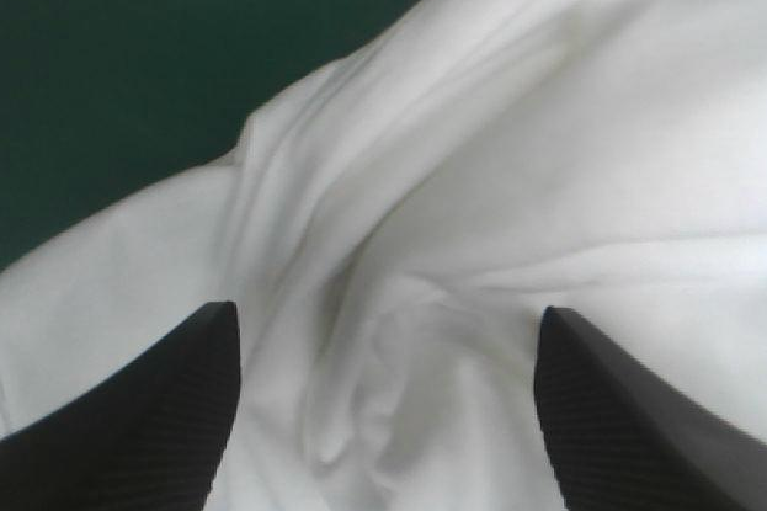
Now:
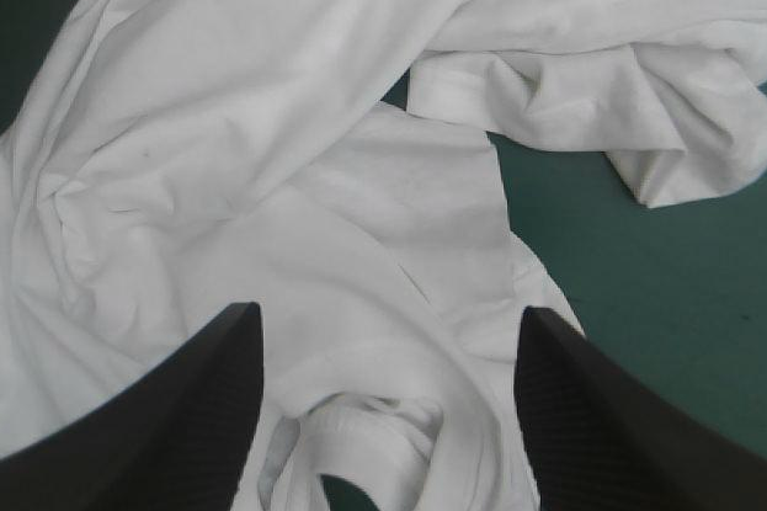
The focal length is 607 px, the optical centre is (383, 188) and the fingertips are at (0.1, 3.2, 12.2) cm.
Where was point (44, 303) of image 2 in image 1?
[271, 429]
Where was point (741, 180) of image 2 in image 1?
out of view
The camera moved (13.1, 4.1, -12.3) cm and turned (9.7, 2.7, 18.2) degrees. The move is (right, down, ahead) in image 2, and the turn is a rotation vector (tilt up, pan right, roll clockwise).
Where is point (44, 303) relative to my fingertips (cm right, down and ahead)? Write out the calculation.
Match in image 1: (271, 429)
Lens distortion: small
Without the rotation = (271, 429) rotated by (-9.7, -2.7, -18.2) degrees = (336, 590)
Shift in x = 336 - 44 = 292 px
Pixels from centre = 336 - 383 = -47 px
Depth = (focal length * move right - pixels from centre * move ahead) / shift = (607 * 13.1 - (-47) * (-12.3)) / 292 = (7951.7 - 578.1) / 292 = 7373.6 / 292 = 25.3 cm
Right of the camera ≈ -14.0 cm
Down from the camera ≈ 4.7 cm
From the fingertips = (right, down, depth) - fingertips = (-14.0, 4.7, 25.3) - (0.1, 3.2, 12.2) = (-14.1, 1.5, 13.1) cm
Is that point where the fingertips would close? no
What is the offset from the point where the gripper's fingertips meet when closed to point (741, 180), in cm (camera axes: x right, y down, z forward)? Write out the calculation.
Match in image 1: out of view, so can't triangulate
Estimated depth ≈ 23.1 cm
Right of the camera = (x - centre x) * depth / focal length = (741 - 383) * 23.1 / 607 = 13.6 cm
Down from the camera = (y - centre y) * depth / focal length = (180 - 188) * 23.1 / 607 = -0.3 cm
From the fingertips = (right, down, depth) - fingertips = (13.6, -0.3, 23.1) - (0.1, 3.2, 12.2) = (13.5, -3.5, 10.9) cm
Is that point where the fingertips would close? no
